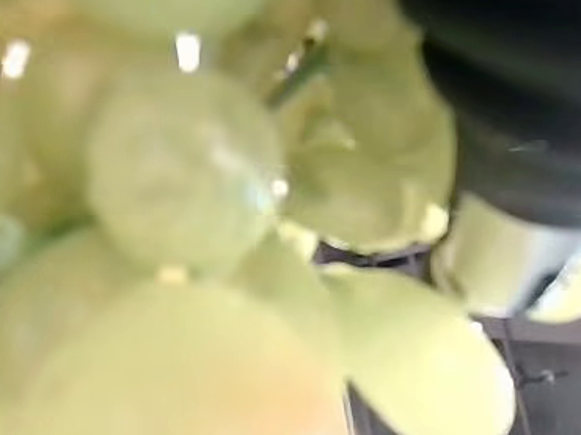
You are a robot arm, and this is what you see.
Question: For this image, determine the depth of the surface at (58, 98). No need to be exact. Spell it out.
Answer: Six centimetres.

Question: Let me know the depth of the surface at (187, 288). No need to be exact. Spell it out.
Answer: Seven centimetres.

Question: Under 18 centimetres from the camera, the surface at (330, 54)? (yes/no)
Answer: Yes.

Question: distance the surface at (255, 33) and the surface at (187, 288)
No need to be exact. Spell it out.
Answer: Four centimetres.

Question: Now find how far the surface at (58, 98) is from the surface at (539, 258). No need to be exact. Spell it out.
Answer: Seven centimetres.

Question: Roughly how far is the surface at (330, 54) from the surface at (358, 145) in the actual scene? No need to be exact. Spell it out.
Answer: Two centimetres.

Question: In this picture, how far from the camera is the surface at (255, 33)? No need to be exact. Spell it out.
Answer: Eight centimetres.

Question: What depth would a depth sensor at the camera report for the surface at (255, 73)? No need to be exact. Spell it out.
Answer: Eight centimetres.

